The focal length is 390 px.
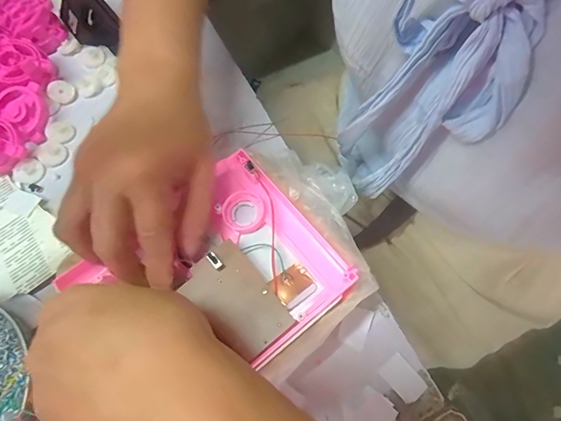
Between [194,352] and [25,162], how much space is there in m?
0.294

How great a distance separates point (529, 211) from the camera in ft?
0.727

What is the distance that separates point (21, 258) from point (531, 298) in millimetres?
432

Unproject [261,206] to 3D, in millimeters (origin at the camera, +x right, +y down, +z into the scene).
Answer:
(-14, -3, 292)

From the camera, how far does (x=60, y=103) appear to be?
380 millimetres

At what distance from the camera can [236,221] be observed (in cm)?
29.2

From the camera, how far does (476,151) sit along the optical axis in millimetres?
224

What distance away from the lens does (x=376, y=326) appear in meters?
0.286

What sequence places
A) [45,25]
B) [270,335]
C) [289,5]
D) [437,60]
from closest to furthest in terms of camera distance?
[437,60] → [270,335] → [45,25] → [289,5]

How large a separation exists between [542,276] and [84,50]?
19.06 inches

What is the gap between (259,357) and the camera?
0.241 m

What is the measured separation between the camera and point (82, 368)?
0.160 meters

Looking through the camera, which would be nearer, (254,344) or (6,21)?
(254,344)

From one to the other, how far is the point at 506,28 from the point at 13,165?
14.97 inches

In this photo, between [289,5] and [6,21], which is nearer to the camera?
[6,21]

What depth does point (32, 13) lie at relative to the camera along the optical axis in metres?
0.388

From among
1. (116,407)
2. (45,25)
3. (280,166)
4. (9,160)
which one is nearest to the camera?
(116,407)

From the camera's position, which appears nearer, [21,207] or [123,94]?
[123,94]

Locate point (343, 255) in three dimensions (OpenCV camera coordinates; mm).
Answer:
(44, 32, 270)

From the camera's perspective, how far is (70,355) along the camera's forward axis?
0.540 feet

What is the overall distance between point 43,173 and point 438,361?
41.4cm

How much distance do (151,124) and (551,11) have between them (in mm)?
213

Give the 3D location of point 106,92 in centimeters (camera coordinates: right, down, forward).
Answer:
(-17.0, -11.5, 38.6)
